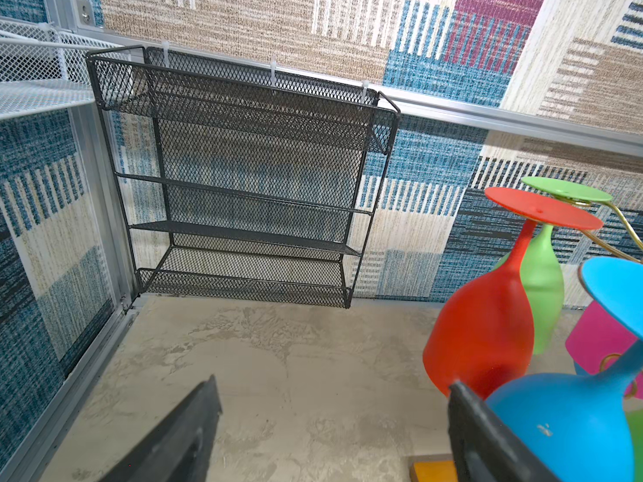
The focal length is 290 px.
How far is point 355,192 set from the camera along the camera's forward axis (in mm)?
534

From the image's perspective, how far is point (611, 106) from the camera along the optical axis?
0.496 meters

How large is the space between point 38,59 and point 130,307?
379 millimetres

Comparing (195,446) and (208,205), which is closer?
(195,446)

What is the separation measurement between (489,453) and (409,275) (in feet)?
1.985

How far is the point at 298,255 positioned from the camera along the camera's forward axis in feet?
1.862

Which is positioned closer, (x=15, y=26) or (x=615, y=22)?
(x=15, y=26)

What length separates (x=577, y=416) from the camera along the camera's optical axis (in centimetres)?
15.6

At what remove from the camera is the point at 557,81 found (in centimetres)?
46.9

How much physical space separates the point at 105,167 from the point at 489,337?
567 millimetres

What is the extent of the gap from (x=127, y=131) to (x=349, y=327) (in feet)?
1.603

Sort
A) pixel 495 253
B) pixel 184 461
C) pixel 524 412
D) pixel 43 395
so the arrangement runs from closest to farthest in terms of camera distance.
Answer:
pixel 184 461, pixel 524 412, pixel 43 395, pixel 495 253

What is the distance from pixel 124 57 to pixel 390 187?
43.2 cm

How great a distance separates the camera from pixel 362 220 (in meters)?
0.580

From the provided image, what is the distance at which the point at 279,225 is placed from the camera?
1.797 feet

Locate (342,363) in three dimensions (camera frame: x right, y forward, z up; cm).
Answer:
(3.5, 49.1, -19.0)

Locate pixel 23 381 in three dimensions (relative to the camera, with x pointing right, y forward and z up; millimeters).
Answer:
(-377, 389, -167)

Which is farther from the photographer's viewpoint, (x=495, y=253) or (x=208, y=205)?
(x=495, y=253)

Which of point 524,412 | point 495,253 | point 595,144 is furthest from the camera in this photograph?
point 495,253

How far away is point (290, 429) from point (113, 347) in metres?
0.302

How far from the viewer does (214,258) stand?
547 mm

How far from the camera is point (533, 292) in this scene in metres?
0.290

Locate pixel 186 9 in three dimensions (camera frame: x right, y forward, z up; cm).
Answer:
(-18.1, 39.3, 29.4)
